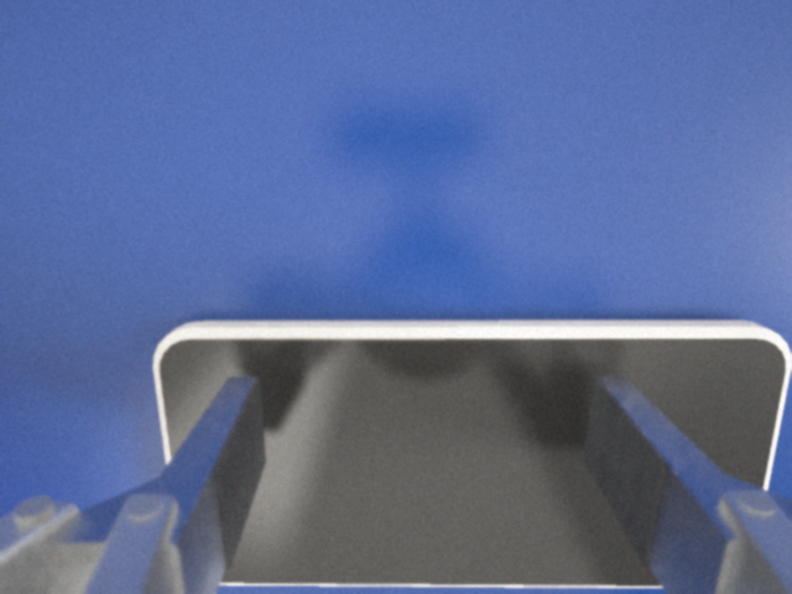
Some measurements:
Which way should you move, and how far in each direction, so you point directly at the phone?
right 9 mm and down 8 mm
Where is pixel (272, 6) relative to my fingertips, in my own frame?
left 32 mm, up 86 mm and forward 20 mm
Calculate the gripper-frame translation, excluding approach, that aligns the gripper with pixel (42, 26).
left 81 mm and up 83 mm
Along the gripper's forward direction, how far do the fingertips have left to pixel (279, 261)?
17 mm
